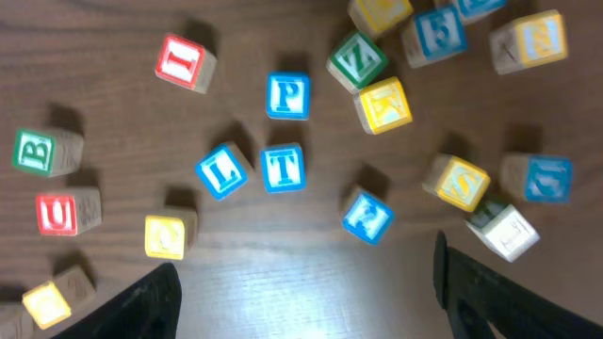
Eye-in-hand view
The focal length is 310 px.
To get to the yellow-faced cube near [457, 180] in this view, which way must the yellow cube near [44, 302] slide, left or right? right
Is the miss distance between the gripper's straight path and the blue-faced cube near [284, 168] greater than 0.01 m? yes
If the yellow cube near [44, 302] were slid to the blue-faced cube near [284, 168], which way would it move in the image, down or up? up
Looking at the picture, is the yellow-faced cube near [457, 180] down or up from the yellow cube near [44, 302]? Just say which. up
